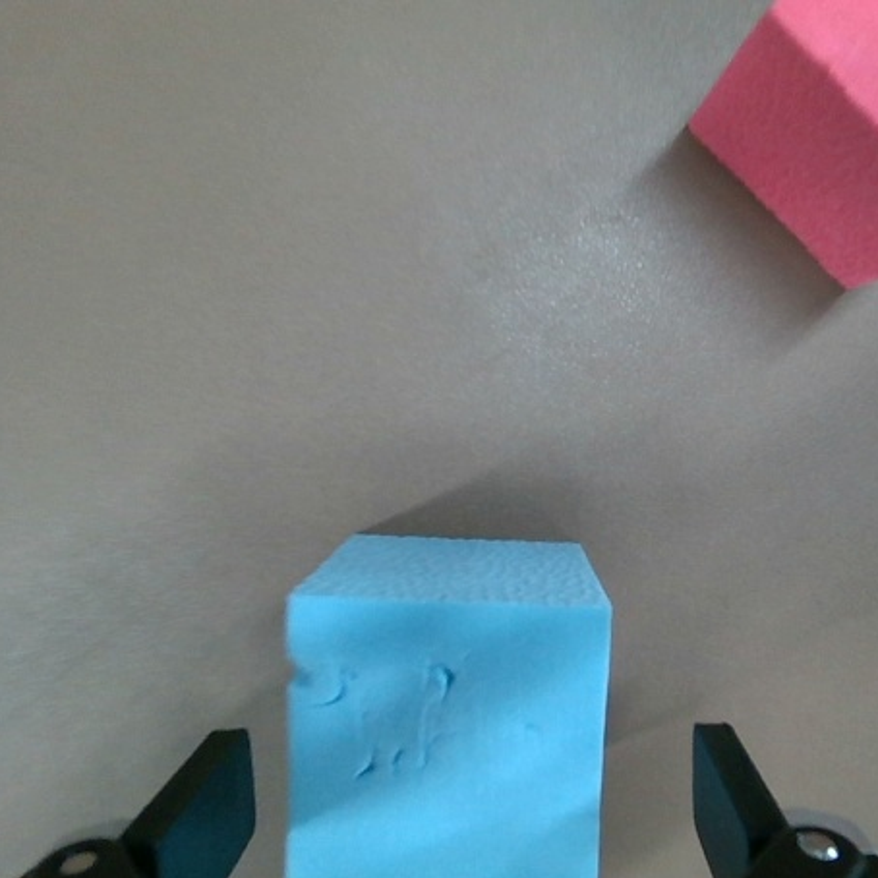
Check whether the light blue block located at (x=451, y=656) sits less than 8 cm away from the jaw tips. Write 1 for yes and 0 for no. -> 1
